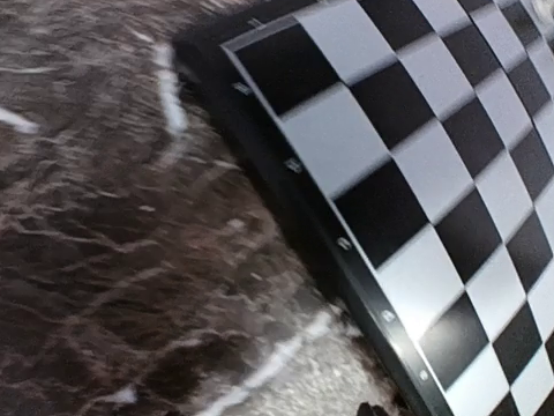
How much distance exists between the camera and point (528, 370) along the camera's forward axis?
15.8 cm

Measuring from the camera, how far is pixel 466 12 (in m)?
0.17

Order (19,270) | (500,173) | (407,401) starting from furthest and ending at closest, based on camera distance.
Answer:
(500,173)
(407,401)
(19,270)

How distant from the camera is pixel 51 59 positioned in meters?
0.13

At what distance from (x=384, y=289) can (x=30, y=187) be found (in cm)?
13.2

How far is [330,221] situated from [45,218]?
0.325 feet

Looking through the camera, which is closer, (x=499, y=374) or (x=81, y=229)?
(x=81, y=229)

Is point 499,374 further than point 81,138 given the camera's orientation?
Yes

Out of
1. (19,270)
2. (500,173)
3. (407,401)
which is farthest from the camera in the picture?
(500,173)

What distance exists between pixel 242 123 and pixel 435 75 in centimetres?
9.1

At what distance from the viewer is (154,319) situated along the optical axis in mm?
129

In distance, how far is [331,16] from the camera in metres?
0.15

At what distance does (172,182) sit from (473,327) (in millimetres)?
135

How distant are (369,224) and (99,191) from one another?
96mm

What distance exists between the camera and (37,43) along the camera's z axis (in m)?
0.12

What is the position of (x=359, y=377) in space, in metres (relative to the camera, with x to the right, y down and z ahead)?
(0.034, 0.069, 0.149)

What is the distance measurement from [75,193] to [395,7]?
0.15 m

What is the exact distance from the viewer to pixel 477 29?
17.2 centimetres

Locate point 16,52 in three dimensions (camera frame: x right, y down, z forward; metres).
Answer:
(-0.100, -0.061, 0.123)

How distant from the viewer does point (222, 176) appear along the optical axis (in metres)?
0.14

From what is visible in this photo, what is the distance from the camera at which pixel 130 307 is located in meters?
0.13

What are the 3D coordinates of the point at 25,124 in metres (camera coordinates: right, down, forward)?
(-0.091, -0.031, 0.122)
